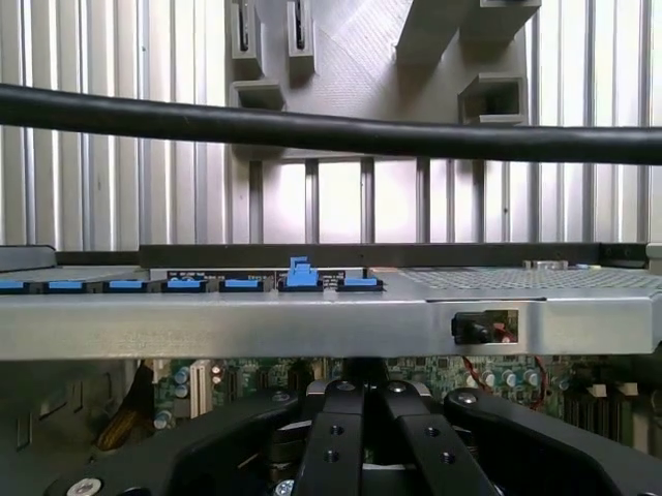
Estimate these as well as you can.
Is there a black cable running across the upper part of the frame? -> Yes, a thick black cable crosses from side to side.
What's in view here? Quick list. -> black cable, metal chassis, blue clips, circuit board, black gripper, ridged panel
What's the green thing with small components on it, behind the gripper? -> a circuit board
Distance from pixel 149,245 to pixel 538,115? [m] -> ~0.288m
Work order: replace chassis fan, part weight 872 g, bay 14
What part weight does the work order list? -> 872 g
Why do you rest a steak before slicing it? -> Resting lets the meat hold on to more of its juices when it's cut.
